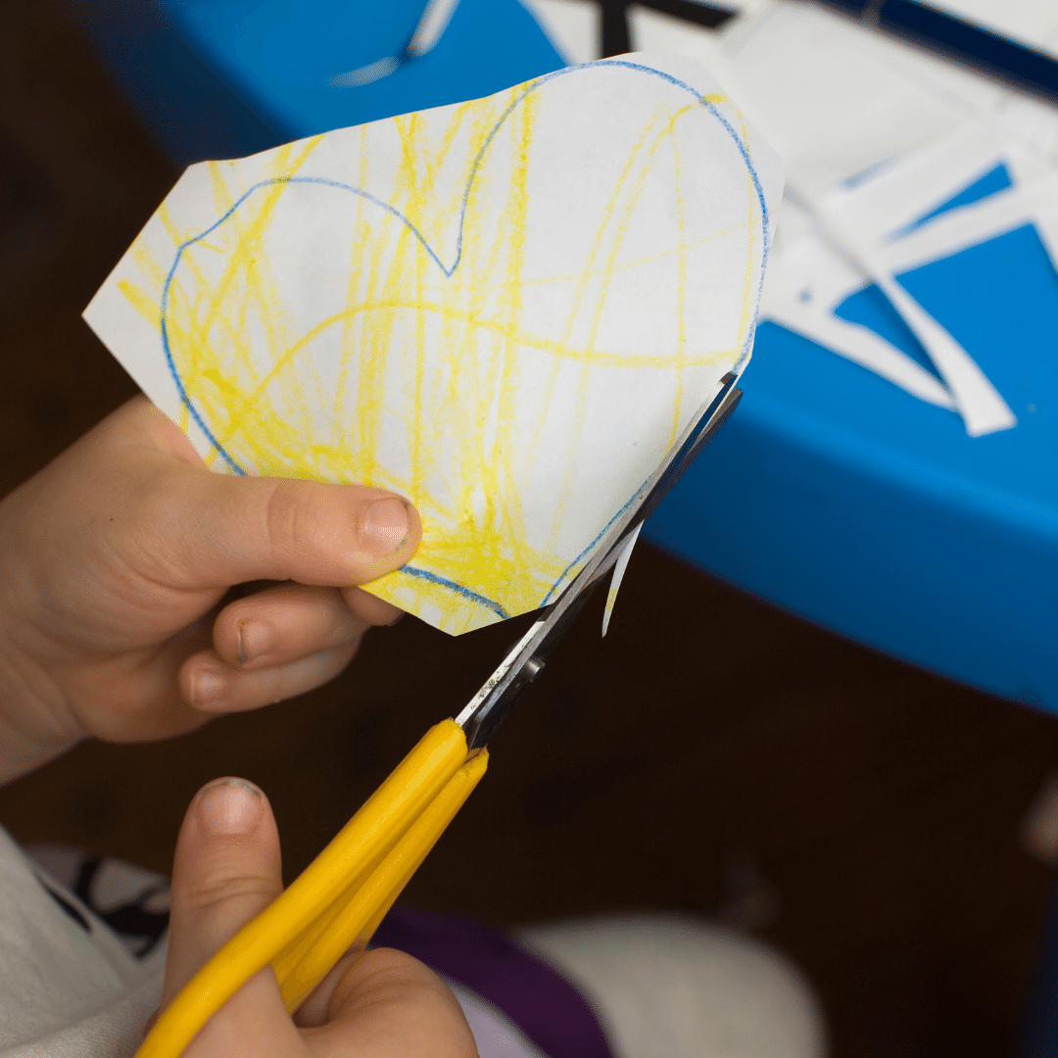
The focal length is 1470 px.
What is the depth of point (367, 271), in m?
0.219
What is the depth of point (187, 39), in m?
0.267
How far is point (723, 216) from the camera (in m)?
0.206
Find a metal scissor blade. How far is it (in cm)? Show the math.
Pixel: (593, 571)
Opposite edges: (468, 745), (736, 374)
Size in pixels = sqrt((736 - 468)**2 + (745 - 374)**2) = 458 px
True size ~ 6.5 cm
Depth = focal length * true size / size in pixels = 1470 * 6.5 / 458 = 20.9 cm
